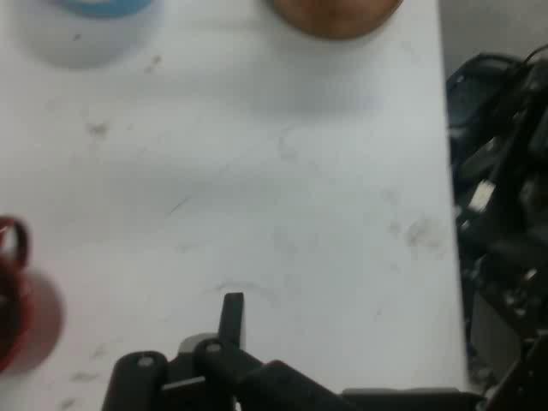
Prompt: Please tell me whether the spot at (360, 62) or the spot at (341, 382) is farther from the camera.
Response: the spot at (360, 62)

Prompt: What's the camera's distance to the spot at (288, 254)? Round it.
Response: 18 inches

Prompt: How far does the camera sit from the spot at (276, 15)? Round it.
Response: 20 inches

Prompt: Work out how far the spot at (359, 135) is from the camera's viewpoint. Round it.
Response: 19 inches

